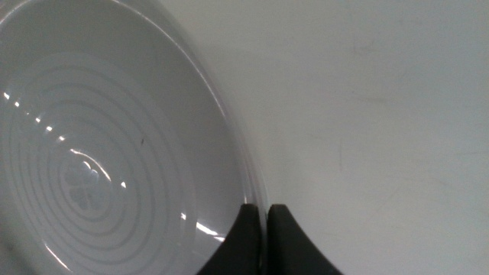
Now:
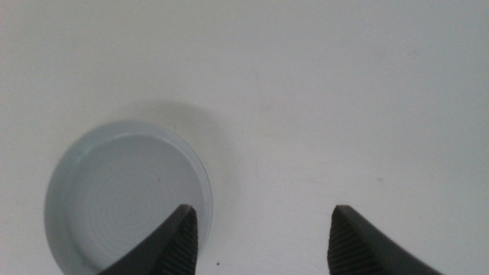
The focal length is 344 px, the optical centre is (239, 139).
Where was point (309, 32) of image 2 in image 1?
out of view
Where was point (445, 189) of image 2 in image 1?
out of view
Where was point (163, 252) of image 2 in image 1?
on the gripper
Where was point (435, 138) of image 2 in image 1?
out of view
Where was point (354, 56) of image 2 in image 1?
out of view
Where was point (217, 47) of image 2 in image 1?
out of view
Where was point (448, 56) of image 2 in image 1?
out of view
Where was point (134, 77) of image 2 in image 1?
out of view
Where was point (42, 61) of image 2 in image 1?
out of view
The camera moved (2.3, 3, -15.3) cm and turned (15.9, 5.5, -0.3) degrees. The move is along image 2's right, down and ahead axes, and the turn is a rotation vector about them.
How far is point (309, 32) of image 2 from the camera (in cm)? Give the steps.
In image 1: out of view, so can't triangulate
Depth by eye ≈ 37.3 cm
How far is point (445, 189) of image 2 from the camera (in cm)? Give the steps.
In image 1: out of view, so can't triangulate
Depth by eye ≈ 32.4 cm
